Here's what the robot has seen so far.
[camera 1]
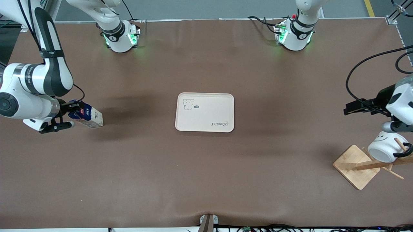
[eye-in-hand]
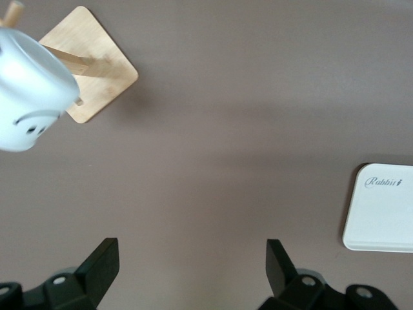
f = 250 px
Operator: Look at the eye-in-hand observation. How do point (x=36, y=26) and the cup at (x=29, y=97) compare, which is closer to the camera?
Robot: cup at (x=29, y=97)
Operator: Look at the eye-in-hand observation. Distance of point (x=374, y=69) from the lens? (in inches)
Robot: 20.4
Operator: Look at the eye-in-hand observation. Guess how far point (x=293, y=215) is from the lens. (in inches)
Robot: 23.1
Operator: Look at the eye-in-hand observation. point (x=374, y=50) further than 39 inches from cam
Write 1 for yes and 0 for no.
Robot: 0
